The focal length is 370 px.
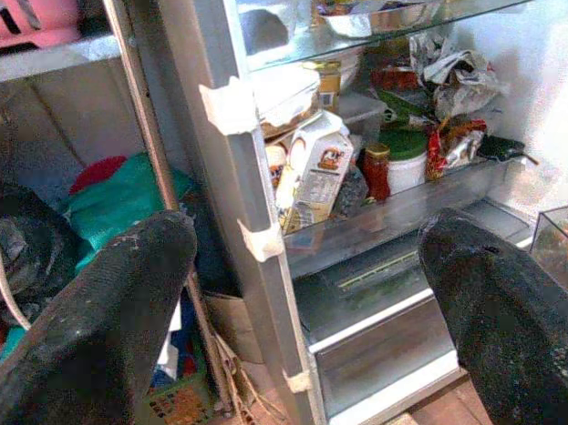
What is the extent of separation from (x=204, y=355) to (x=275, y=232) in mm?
478

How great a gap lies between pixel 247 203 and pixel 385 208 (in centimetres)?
34.1

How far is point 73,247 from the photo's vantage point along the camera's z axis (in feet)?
1.851

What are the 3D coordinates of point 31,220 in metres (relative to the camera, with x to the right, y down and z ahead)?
(-0.353, 0.011, 0.515)

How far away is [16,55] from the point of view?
0.373 meters

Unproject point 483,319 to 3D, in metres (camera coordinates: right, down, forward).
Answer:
(0.039, 0.021, 0.073)

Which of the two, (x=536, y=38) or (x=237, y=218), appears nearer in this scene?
(x=237, y=218)

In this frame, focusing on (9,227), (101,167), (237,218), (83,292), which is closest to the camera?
(83,292)

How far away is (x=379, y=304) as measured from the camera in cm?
59.2

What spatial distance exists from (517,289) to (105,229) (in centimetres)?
60.4

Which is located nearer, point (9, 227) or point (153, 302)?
point (153, 302)

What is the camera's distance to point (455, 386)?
822 millimetres

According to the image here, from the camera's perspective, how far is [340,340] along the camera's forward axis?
552mm

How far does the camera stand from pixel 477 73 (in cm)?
60.3

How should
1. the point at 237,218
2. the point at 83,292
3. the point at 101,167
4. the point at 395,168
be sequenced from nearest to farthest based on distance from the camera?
1. the point at 83,292
2. the point at 237,218
3. the point at 395,168
4. the point at 101,167

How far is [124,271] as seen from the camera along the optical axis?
0.068 meters

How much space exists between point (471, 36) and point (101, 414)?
77.7 centimetres

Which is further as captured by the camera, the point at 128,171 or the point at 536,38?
the point at 128,171

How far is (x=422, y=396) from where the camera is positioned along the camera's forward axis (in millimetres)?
742

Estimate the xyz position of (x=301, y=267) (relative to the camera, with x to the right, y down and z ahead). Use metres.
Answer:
(0.028, 0.090, 0.615)

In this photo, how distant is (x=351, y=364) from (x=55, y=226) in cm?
52.2

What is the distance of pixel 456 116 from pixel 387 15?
274 millimetres

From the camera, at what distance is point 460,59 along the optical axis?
59.8 cm
